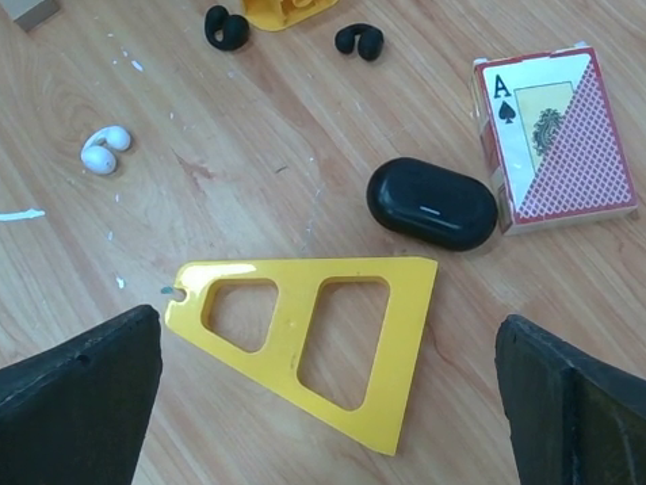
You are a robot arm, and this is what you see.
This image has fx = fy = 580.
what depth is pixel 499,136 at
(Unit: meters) 0.295 m.
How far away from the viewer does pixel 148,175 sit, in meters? 0.320 m, roughly.
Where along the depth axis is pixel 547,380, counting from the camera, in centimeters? Roughly 10.5 cm.
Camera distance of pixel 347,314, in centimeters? 29.6 cm.
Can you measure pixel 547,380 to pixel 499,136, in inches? Estimated: 8.3 in.
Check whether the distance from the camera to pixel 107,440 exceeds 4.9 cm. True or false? True
